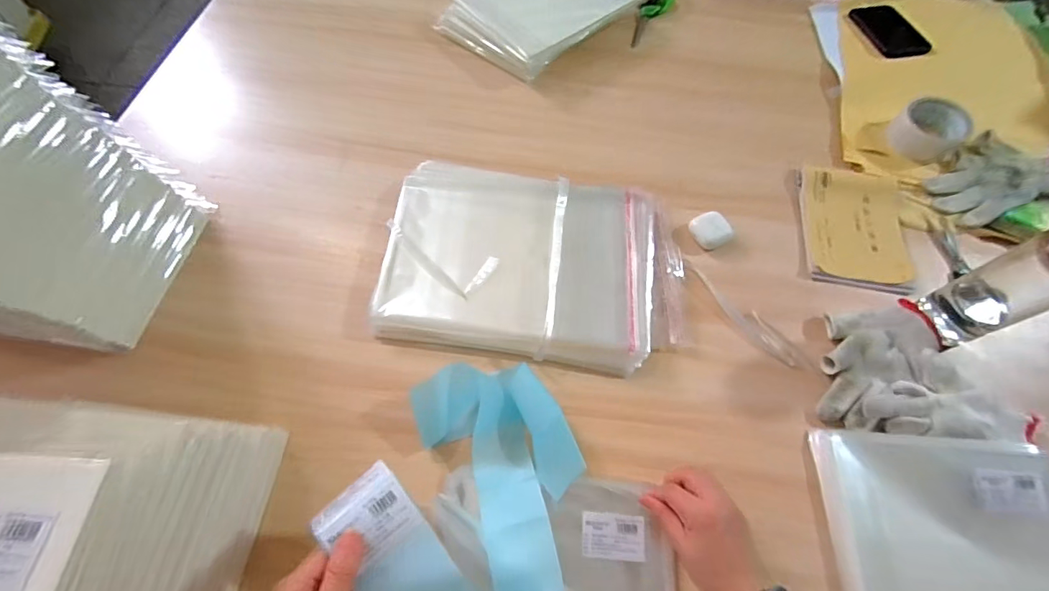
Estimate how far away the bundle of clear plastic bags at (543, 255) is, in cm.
57.2
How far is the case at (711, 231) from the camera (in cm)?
60.3
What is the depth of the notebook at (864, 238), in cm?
62.1
